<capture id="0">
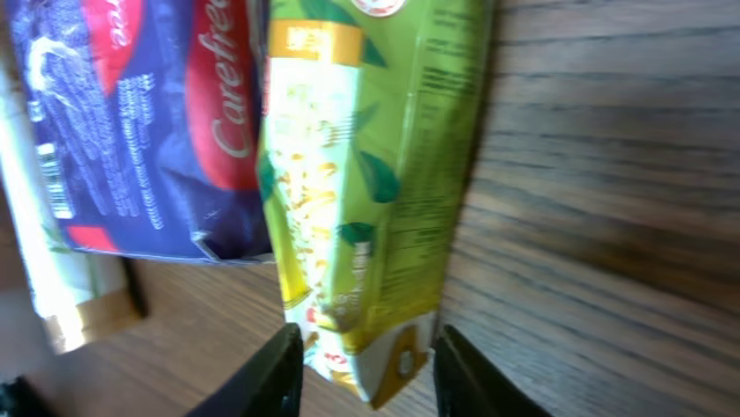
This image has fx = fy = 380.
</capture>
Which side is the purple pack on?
left
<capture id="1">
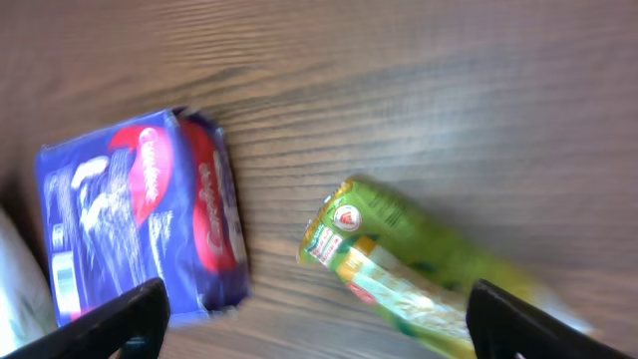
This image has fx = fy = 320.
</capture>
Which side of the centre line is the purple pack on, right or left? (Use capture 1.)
left
